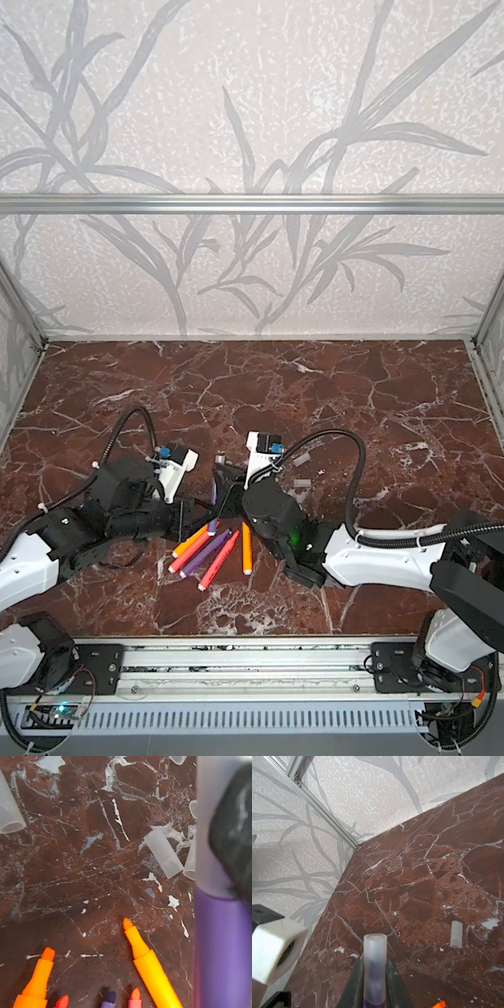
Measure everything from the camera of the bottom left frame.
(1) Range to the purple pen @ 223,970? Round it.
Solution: 6 cm
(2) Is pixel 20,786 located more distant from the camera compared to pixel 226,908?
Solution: yes
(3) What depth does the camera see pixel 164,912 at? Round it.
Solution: 24 cm
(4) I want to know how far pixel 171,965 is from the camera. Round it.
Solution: 23 cm
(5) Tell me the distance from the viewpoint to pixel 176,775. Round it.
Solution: 28 cm
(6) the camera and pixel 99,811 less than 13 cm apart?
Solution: no
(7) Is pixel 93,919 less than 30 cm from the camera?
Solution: yes
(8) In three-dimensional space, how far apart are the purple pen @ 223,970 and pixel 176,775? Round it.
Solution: 24 cm
